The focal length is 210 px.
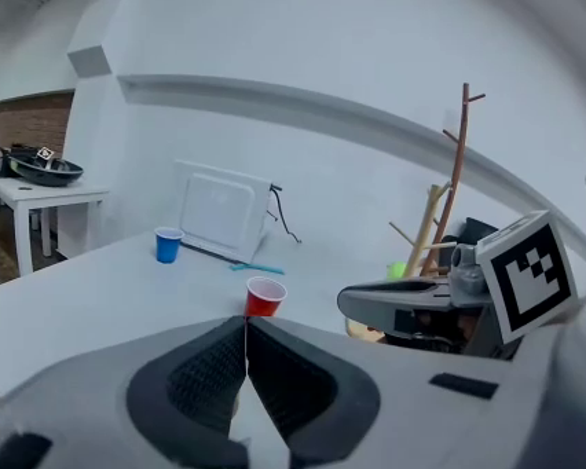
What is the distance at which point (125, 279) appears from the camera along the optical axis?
330 millimetres

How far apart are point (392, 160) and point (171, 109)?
1341mm

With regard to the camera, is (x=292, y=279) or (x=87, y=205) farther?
(x=87, y=205)

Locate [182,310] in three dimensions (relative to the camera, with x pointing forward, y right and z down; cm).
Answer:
(33.0, -19.1, 14.1)

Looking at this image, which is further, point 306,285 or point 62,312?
point 306,285

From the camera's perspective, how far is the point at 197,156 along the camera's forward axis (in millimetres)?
1063

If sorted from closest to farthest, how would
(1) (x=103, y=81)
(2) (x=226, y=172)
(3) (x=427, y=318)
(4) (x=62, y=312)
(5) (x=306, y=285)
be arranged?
(3) (x=427, y=318)
(4) (x=62, y=312)
(2) (x=226, y=172)
(5) (x=306, y=285)
(1) (x=103, y=81)

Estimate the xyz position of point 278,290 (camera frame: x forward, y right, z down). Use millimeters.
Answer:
(387, -25, 105)

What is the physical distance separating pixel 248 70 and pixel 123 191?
1.133 m

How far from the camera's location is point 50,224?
3.237 feet

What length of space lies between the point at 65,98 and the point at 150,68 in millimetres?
1189

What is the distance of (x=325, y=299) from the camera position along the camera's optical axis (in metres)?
0.560

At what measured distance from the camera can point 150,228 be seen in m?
1.158

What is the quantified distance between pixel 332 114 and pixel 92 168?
4.901 ft

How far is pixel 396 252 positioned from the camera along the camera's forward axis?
4.001 ft

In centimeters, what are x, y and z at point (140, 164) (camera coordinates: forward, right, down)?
(106.2, -96.8, -44.9)

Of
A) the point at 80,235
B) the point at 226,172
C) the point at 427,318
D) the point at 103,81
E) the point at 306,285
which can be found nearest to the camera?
the point at 427,318

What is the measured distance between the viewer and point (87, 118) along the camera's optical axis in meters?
0.801

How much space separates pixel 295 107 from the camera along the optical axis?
3.355 ft

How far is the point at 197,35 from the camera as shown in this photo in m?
0.770

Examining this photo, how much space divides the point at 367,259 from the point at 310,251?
44.5 cm

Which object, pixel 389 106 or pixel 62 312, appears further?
pixel 389 106

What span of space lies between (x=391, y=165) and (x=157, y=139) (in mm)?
1400
